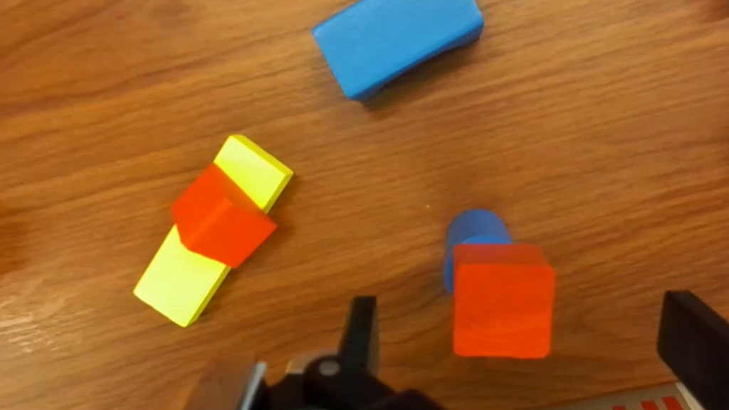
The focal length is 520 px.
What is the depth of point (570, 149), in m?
0.22
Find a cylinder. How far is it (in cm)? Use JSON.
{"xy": [475, 227], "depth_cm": 19.5}
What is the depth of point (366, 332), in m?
0.13
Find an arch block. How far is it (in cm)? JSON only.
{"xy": [396, 40], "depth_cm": 19.0}
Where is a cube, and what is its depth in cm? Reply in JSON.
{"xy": [502, 308], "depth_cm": 14.1}
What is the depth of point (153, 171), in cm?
23.8
